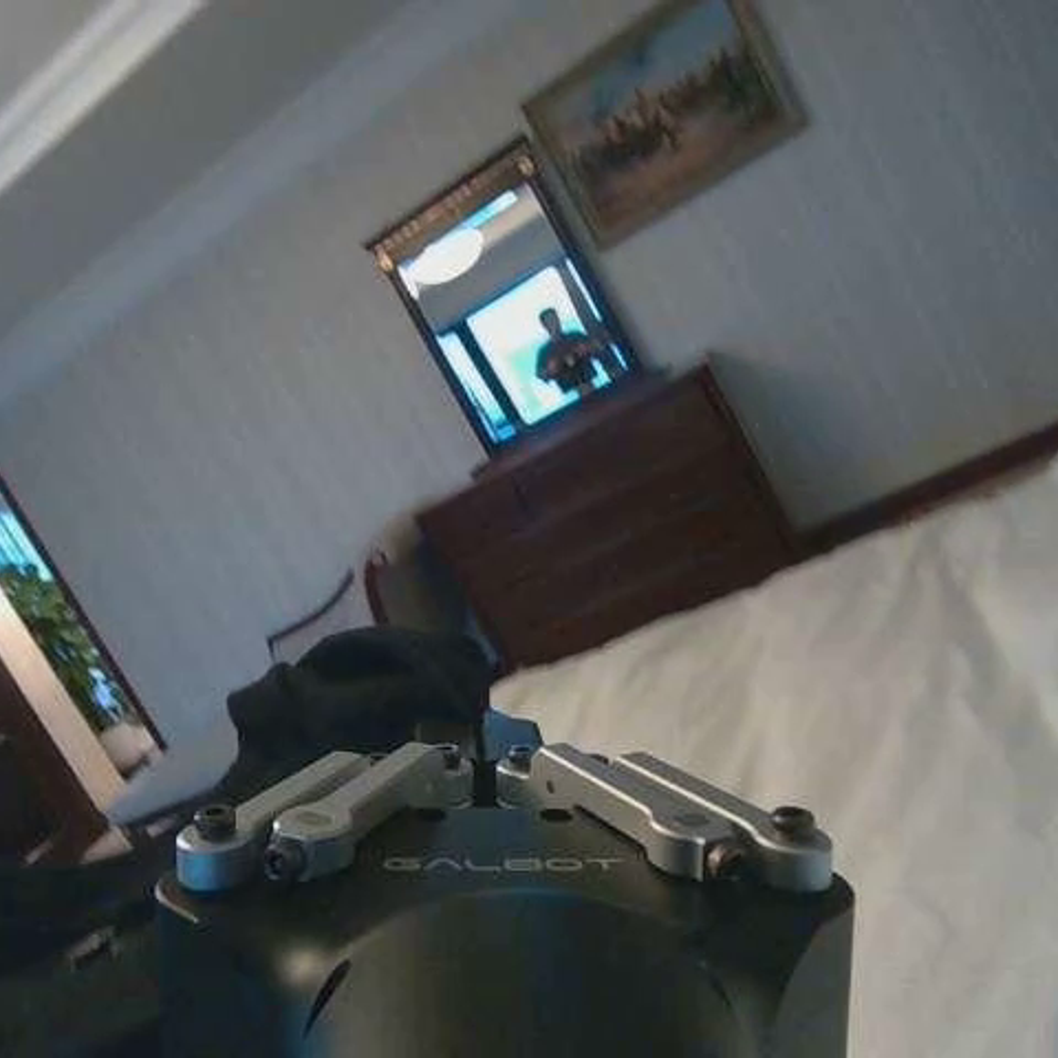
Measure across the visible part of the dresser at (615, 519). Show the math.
Real span ≈ 110.4 cm
Endpoints: (465, 594), (750, 453)
Span in the image = √((750 - 465)² + (594 - 453)²) = 318 px
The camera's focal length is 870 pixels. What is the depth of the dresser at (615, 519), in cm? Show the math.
Depth = focal length · real span / span in the image = 870 · 110.4 / 318 = 302.0 cm
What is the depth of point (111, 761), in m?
5.030
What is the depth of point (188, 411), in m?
3.892
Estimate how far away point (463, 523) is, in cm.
313.0
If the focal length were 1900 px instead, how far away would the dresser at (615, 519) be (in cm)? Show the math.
Depth = focal length · real span / span in the image = 1900 · 110.4 / 318 = 659.6 cm
